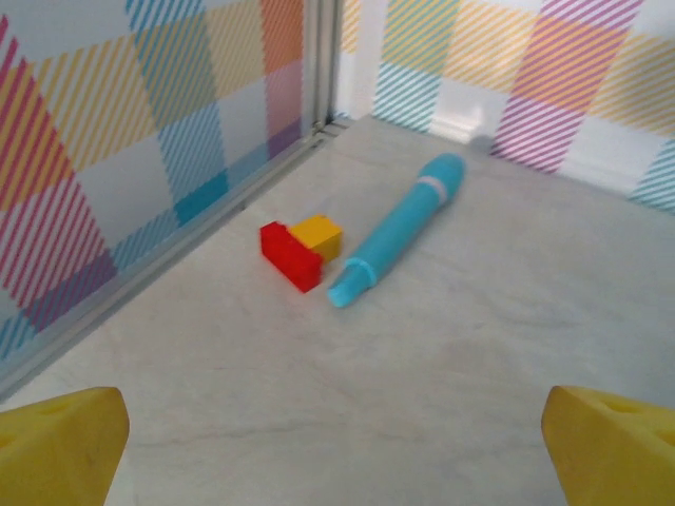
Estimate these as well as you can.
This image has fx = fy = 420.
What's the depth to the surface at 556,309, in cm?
~35.8 centimeters
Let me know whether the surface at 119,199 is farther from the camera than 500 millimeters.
no
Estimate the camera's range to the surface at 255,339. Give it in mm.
~319 millimeters
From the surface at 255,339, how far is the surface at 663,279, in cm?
~38.6 centimeters
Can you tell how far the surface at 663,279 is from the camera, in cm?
~39.2 centimeters
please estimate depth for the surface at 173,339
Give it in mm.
~315 millimeters
